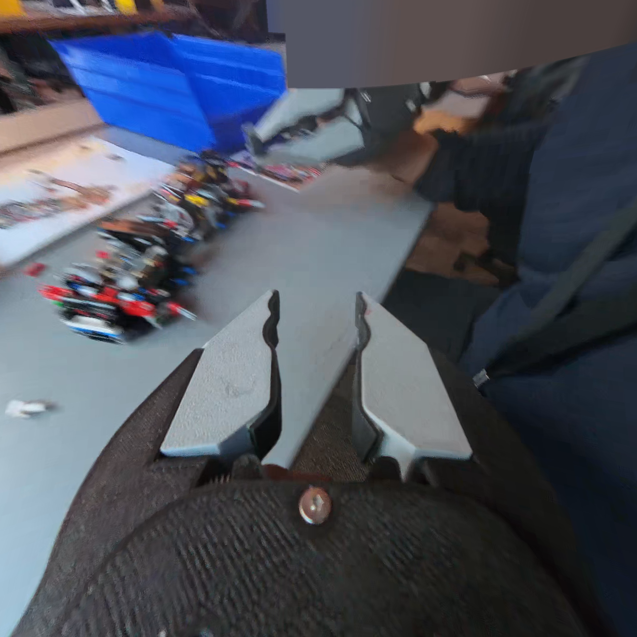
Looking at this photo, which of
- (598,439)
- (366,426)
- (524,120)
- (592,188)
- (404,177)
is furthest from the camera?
(524,120)

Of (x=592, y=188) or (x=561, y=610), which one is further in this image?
(x=592, y=188)

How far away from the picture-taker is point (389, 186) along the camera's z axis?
0.389 meters

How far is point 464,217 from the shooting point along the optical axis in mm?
1611

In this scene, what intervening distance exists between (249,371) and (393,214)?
322 millimetres

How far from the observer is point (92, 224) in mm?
298

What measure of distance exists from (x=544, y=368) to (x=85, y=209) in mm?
466

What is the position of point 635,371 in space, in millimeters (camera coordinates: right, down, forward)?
(156, 26, 132)

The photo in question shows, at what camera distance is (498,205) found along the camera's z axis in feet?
1.156

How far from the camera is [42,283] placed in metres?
0.242

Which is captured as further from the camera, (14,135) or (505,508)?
(14,135)

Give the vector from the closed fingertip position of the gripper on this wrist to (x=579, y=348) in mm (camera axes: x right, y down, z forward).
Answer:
(156, 33, 7)

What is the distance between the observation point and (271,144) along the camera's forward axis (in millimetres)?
252

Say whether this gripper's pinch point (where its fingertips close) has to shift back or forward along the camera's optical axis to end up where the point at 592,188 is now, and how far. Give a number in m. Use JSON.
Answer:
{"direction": "forward", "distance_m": 0.035}

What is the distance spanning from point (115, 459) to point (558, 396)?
0.212 metres

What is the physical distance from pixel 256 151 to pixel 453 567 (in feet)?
0.948

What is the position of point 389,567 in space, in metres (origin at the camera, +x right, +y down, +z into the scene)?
(0.011, 0.040, 0.043)

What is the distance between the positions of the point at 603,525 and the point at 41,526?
275 millimetres

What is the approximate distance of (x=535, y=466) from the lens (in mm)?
60

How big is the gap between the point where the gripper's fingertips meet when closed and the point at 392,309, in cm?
21.1

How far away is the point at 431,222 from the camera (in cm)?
155.7

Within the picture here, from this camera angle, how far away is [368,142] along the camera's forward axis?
24.9cm

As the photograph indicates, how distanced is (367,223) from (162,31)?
7.444ft

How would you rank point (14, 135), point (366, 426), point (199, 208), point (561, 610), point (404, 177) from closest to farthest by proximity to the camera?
point (561, 610) < point (366, 426) < point (199, 208) < point (404, 177) < point (14, 135)

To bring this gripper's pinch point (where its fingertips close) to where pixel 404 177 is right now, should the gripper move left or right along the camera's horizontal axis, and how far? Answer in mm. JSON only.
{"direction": "right", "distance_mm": 110}

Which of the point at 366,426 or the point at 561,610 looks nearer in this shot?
the point at 561,610

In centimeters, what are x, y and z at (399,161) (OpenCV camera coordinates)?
(9.7, -18.7, 31.7)
